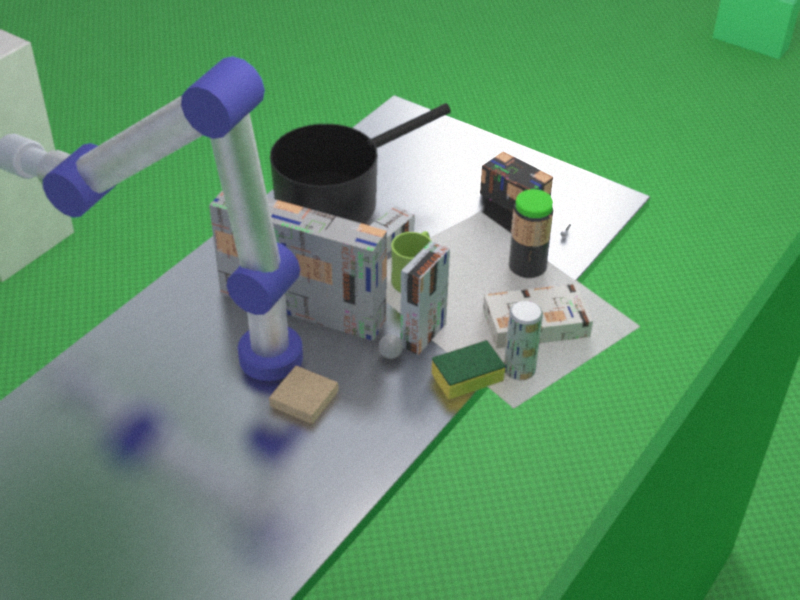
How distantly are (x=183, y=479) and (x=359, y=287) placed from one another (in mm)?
415

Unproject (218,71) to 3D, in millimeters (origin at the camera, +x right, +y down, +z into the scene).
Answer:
(-246, -310, 1594)

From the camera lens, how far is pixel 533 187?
2.178 m

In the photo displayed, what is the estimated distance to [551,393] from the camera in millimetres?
3096

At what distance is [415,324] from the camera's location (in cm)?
190.7

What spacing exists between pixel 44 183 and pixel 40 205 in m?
1.694

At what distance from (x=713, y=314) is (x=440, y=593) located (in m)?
1.219

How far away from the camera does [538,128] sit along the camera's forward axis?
399.6 cm

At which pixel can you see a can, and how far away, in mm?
(523, 340), 1844 mm

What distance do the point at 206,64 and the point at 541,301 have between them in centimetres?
261.3

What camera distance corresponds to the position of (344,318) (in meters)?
1.967

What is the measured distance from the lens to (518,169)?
2219 millimetres

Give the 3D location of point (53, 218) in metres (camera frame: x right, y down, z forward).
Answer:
(-1.021, -0.240, 3.460)

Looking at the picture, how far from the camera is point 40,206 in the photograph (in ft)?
11.138

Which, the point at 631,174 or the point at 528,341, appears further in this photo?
the point at 631,174

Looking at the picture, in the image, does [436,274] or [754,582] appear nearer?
[436,274]

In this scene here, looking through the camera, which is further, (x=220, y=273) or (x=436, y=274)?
(x=220, y=273)

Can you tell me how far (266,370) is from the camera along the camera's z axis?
1.884m
